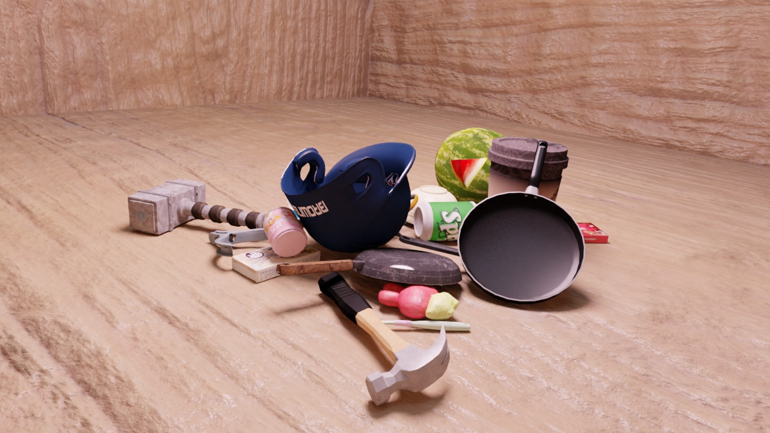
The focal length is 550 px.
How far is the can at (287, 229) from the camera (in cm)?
103.1
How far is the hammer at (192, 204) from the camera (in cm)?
118.8
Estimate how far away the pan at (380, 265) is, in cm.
96.2
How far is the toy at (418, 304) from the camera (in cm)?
90.6
